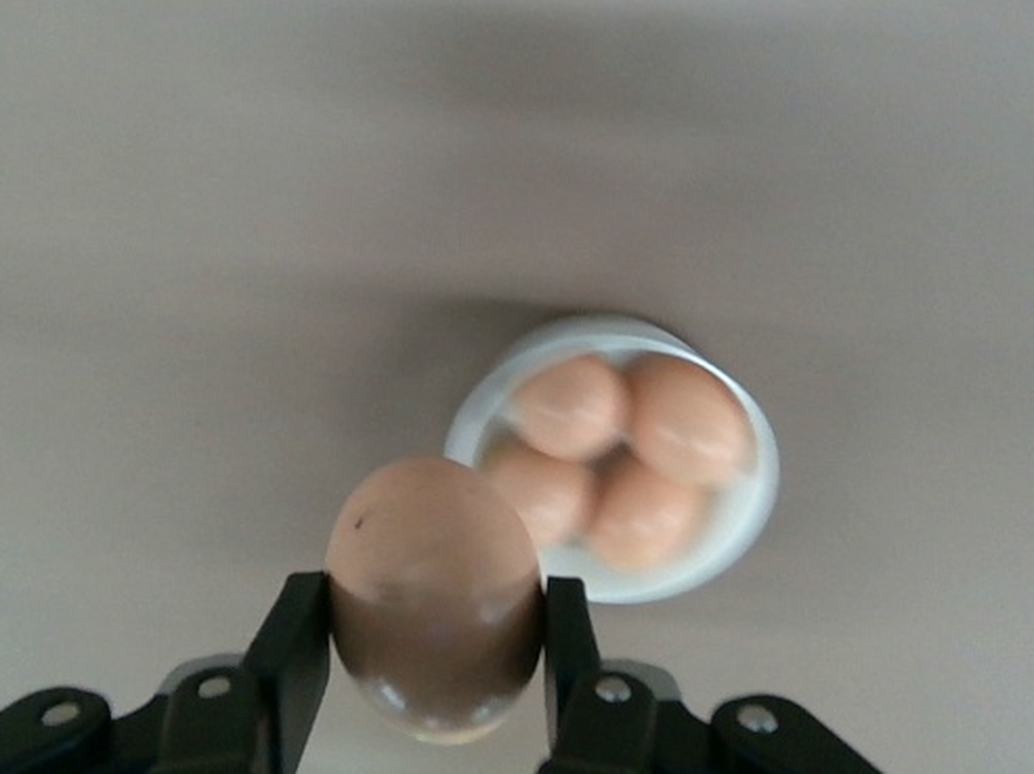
How wide must the gripper open to fit around the egg located at (435,596)? (in centimetres) Number only.
3.9
